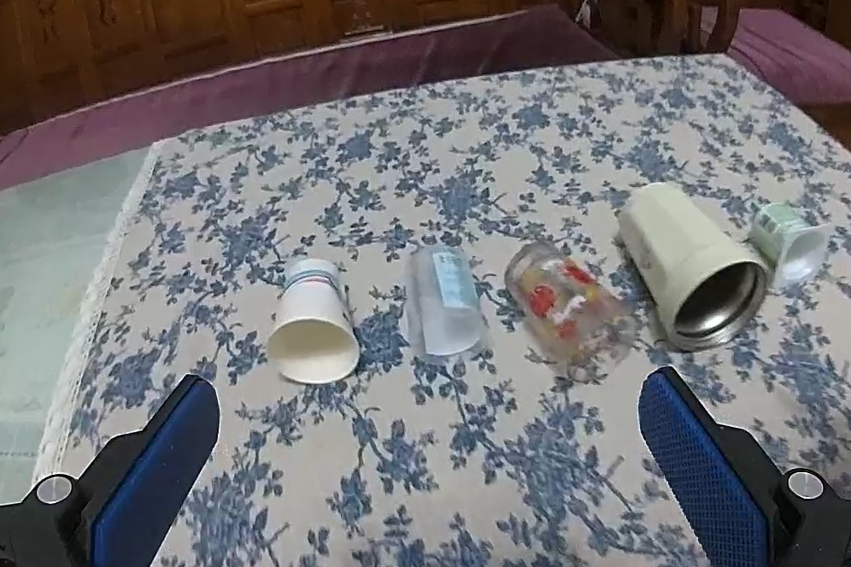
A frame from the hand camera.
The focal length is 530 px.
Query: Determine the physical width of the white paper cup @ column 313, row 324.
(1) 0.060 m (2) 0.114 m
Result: (1)
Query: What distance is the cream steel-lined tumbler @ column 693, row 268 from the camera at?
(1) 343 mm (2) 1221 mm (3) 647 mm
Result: (1)
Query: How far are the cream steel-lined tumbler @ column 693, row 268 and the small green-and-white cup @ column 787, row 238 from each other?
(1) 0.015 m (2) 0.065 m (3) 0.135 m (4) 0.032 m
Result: (3)
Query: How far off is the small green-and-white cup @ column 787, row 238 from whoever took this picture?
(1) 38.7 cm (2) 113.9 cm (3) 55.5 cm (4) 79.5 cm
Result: (1)
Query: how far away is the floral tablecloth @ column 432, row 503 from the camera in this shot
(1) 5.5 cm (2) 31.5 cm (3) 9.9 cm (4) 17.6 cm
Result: (2)
